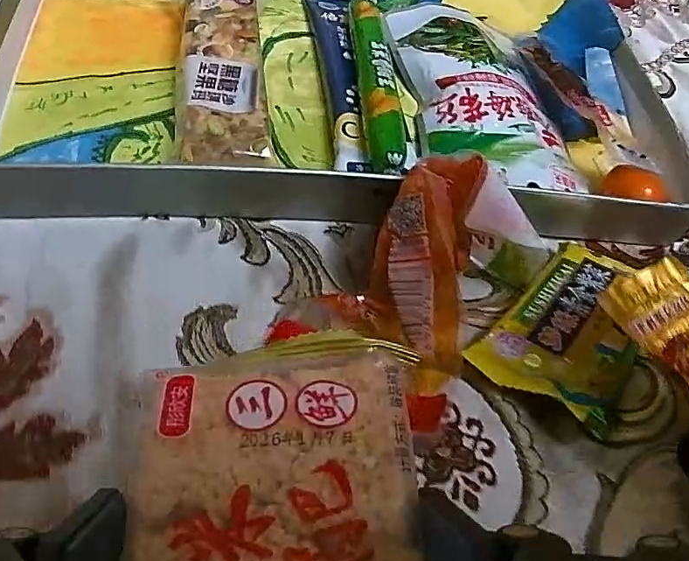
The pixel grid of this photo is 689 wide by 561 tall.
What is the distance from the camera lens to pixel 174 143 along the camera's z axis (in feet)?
0.857

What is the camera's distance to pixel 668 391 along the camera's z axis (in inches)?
8.31

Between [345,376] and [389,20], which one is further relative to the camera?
[389,20]

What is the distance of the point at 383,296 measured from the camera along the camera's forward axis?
0.774 ft

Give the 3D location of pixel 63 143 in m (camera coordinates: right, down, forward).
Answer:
(-0.127, -0.065, 0.274)

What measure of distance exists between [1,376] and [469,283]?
0.602 feet

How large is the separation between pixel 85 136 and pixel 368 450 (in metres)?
0.207

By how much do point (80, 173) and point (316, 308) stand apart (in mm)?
104

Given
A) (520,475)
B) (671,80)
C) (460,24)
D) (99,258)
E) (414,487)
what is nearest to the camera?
(414,487)

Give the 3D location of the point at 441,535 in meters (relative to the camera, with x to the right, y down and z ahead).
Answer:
(0.021, 0.052, 0.127)

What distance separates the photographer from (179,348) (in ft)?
0.707

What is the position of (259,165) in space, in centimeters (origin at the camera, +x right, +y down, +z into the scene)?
(-3.3, -4.6, 25.5)

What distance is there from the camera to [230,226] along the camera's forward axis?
26.1 centimetres

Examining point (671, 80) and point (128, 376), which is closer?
point (128, 376)

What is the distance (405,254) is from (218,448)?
106mm

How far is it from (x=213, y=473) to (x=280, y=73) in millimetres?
236

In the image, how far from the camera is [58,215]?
0.244 metres

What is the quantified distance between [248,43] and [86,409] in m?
0.183

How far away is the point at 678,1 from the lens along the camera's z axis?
42.6cm

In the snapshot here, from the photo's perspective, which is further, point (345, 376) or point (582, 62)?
point (582, 62)

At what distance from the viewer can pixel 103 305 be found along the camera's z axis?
219mm

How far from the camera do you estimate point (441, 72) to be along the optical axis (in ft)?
1.071

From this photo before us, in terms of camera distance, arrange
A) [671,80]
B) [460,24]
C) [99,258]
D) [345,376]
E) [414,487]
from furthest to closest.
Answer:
[671,80]
[460,24]
[99,258]
[345,376]
[414,487]
